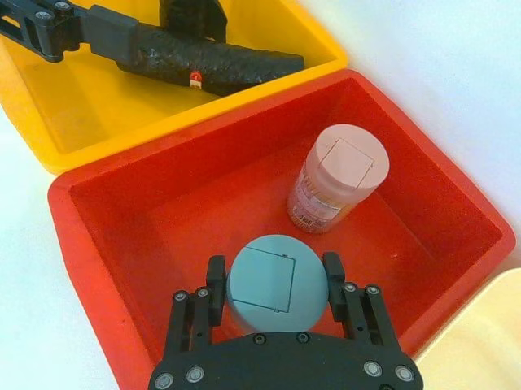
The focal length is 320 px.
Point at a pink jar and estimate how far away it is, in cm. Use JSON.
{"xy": [336, 179], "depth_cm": 19.1}
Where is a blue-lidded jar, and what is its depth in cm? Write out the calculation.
Position in the image: (273, 280)
Endpoints: (226, 283), (326, 283)
Apparent span = 326 - 226 = 100 px
Real span: about 4.8 cm
Distance = focal length * real span / apparent span = 320 * 4.8 / 100 = 15.4 cm
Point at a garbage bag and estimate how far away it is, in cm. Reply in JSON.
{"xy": [212, 60], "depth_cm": 27.9}
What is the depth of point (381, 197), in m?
0.28
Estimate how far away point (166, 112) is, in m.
0.29
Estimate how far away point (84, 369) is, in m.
0.19
